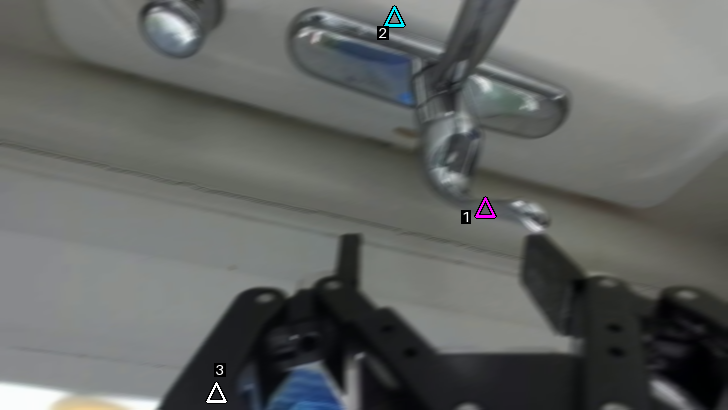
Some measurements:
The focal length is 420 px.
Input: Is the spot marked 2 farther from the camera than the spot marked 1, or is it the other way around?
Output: spot marked 2
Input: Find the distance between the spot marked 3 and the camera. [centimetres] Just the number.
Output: 8.2
